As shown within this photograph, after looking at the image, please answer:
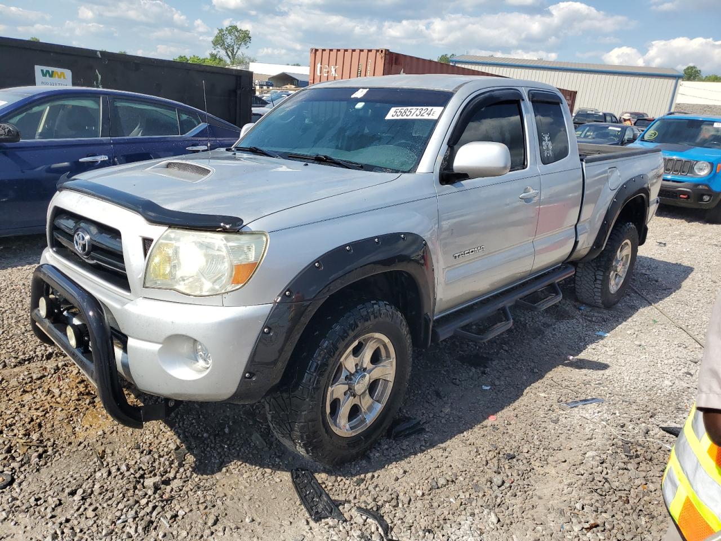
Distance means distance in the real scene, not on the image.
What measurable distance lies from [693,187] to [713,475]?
9.58 meters

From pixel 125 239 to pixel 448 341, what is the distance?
2711 mm

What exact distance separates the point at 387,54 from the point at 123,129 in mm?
8133

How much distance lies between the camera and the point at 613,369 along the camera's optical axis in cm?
410

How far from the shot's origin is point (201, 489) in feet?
8.26

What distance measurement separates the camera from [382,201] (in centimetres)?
265

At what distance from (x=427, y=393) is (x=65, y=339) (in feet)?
6.86

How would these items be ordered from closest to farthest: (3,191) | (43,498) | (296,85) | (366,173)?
(43,498), (366,173), (3,191), (296,85)

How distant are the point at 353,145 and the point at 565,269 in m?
2.31

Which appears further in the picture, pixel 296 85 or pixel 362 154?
pixel 296 85

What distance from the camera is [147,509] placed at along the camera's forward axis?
2363mm

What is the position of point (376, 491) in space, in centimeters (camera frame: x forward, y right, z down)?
(262, 8, 105)

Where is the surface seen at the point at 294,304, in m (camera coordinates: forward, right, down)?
(2.23, -0.27, 0.14)

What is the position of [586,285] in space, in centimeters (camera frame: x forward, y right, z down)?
(509, 209, 14)

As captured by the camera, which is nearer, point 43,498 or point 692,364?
point 43,498

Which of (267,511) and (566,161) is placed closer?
(267,511)

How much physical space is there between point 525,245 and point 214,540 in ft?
8.55

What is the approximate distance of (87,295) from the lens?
238 centimetres

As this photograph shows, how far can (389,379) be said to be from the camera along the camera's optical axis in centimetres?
285

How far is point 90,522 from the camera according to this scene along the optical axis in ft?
7.45

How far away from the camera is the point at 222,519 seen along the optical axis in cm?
236

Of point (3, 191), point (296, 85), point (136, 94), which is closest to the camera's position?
point (3, 191)

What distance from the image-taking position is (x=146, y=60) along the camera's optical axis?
9.11 m
